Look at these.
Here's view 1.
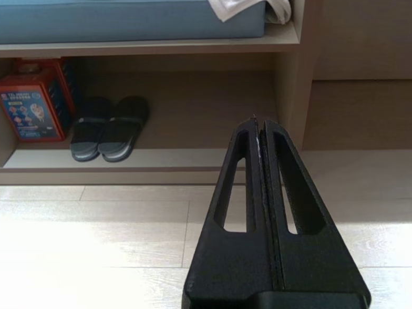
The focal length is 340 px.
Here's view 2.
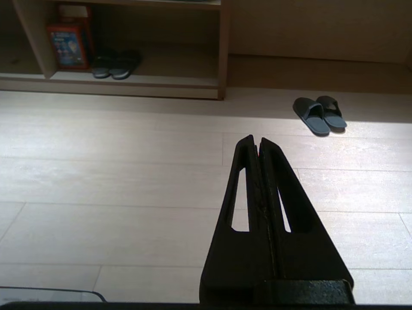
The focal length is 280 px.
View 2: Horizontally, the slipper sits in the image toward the right.
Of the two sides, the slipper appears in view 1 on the left.
